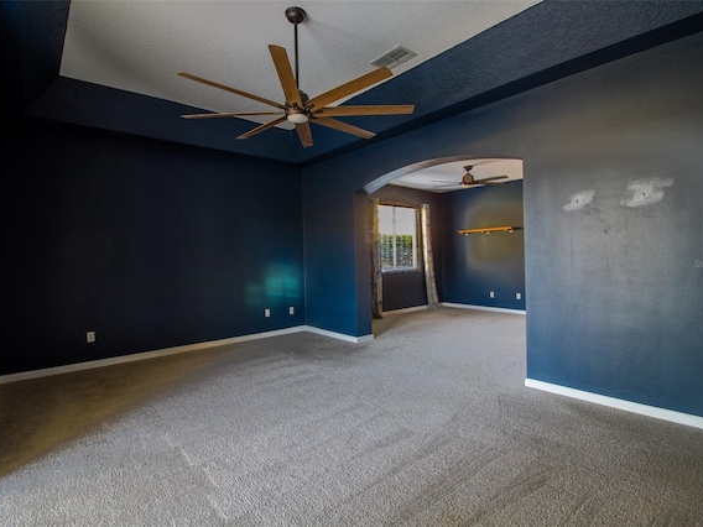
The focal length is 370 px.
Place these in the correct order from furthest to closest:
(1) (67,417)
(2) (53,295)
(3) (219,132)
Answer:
(3) (219,132)
(2) (53,295)
(1) (67,417)

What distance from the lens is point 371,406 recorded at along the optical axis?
3.02m

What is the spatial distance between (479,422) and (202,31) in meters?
3.72

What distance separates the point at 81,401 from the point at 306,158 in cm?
396

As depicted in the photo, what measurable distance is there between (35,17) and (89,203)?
2363 mm

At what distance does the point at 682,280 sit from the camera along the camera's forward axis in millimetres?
2645

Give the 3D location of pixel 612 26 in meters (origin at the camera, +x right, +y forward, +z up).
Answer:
(1.78, 2.56, 1.62)

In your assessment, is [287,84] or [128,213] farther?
[128,213]

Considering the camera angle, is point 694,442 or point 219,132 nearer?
point 694,442

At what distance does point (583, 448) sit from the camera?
2.34 m

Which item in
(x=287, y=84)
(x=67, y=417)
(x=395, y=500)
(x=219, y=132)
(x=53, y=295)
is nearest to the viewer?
(x=395, y=500)

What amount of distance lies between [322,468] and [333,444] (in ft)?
0.90

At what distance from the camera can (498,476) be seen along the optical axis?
6.71ft

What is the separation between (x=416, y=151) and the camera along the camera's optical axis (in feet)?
14.2

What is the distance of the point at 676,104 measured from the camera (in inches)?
104

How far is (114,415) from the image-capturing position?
2883mm

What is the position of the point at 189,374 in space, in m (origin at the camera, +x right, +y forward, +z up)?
(-1.73, 3.89, -1.18)

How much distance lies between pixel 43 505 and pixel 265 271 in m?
3.98

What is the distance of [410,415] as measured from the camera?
2850 mm

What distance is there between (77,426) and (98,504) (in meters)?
1.15

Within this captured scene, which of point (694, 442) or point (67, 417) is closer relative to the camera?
point (694, 442)

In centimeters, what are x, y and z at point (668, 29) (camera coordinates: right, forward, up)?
(208, 246, 154)

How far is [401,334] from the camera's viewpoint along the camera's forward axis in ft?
18.7
